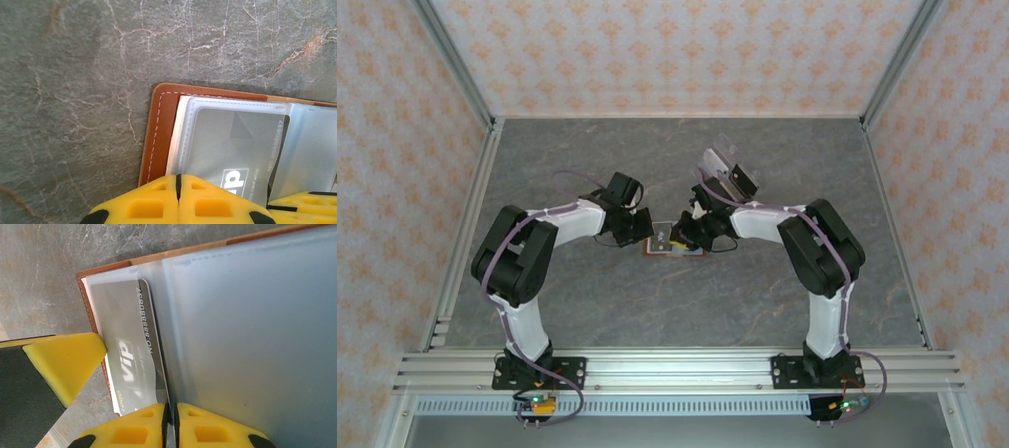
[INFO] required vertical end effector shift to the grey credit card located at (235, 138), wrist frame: up: 1.2 cm
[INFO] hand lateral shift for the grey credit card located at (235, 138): right: 2.7 cm
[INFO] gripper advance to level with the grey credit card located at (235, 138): 1.9 cm
